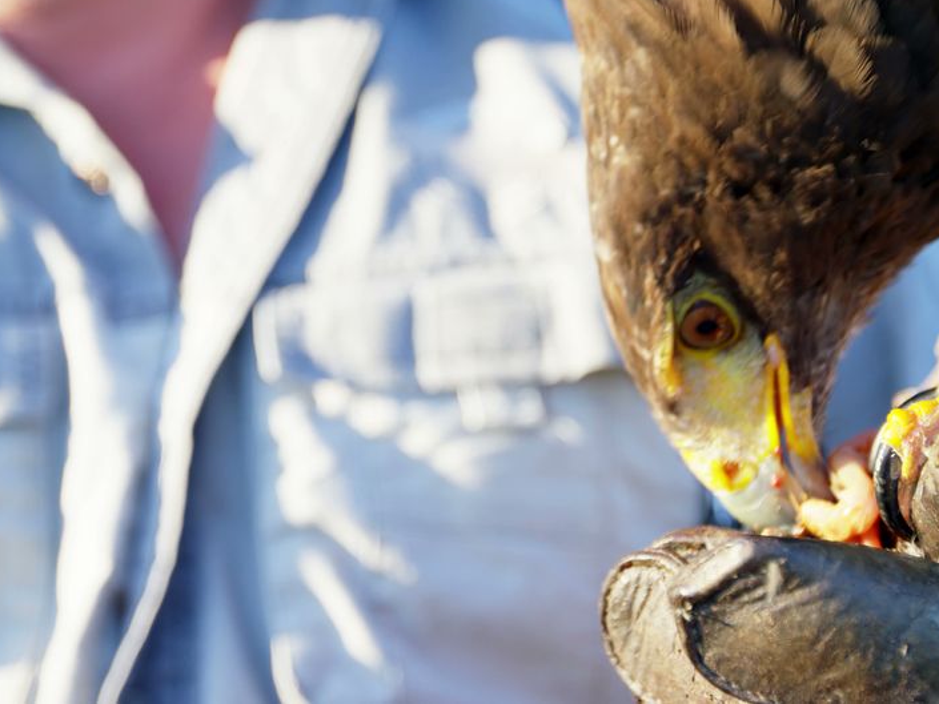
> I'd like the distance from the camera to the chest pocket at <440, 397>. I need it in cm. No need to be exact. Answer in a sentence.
It's about 81 centimeters away.
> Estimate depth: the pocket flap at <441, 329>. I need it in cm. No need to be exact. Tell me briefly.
Somewhere near 81 centimeters.
